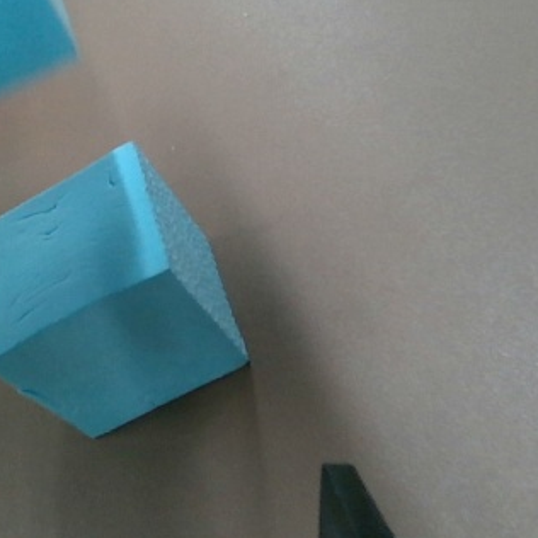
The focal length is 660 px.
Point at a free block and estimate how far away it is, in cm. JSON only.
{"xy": [106, 315], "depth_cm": 18.7}
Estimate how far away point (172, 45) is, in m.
0.354
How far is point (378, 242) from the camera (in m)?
0.225
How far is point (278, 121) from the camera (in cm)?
28.2
